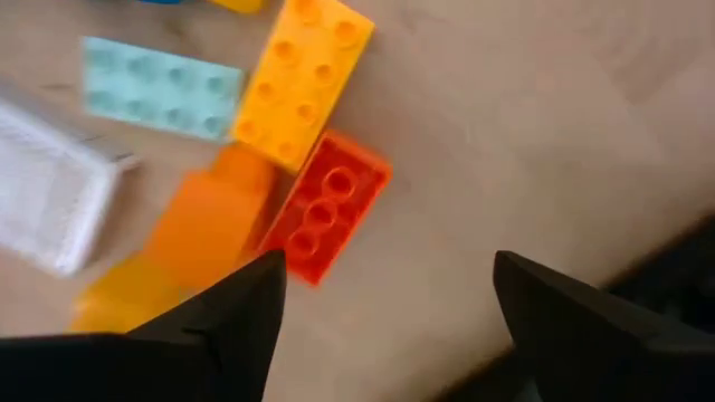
The orange block at <199, 240> vs the blue block at <158, 89>, closer to tool tip? Format: JSON
Answer:
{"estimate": "orange block"}
Measure how far the yellow block at <321, 31> is from the gripper's fingertips. [centimetres] No need to be exact. Format: JSON
Answer:
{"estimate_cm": 8}
